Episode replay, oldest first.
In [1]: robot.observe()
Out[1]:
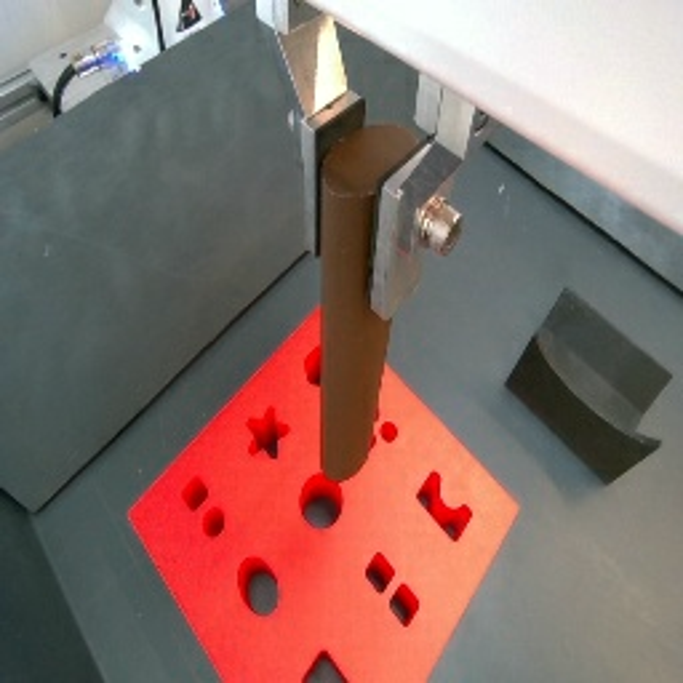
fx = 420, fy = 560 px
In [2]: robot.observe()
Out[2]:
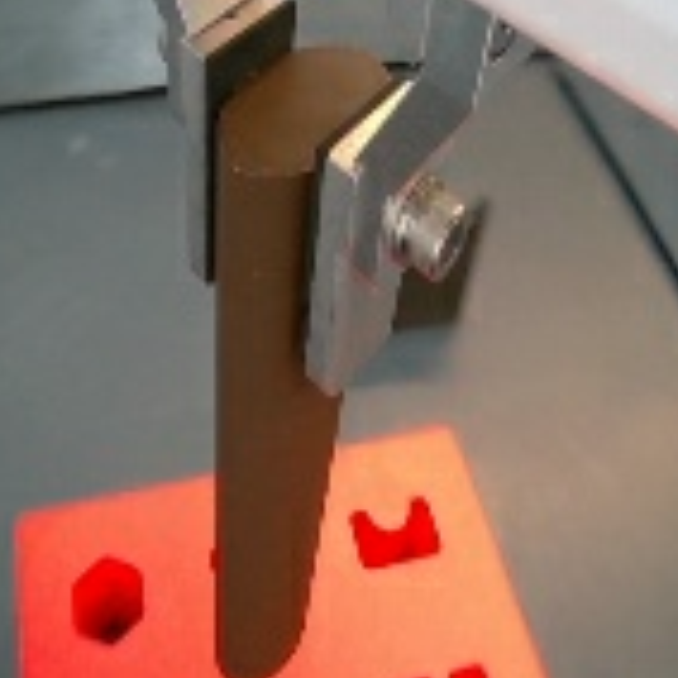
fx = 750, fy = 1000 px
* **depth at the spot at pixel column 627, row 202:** 61 cm
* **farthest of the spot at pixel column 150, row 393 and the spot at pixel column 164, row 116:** the spot at pixel column 164, row 116
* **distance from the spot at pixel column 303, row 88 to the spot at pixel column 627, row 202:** 53 cm
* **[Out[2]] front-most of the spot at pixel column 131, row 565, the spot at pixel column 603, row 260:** the spot at pixel column 131, row 565
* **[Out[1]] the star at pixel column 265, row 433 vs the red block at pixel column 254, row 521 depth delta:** 5 cm
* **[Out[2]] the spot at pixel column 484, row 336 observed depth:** 52 cm
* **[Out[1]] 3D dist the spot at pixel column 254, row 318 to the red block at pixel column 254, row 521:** 19 cm
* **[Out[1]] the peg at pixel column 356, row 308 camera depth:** 15 cm
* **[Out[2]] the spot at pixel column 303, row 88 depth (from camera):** 13 cm
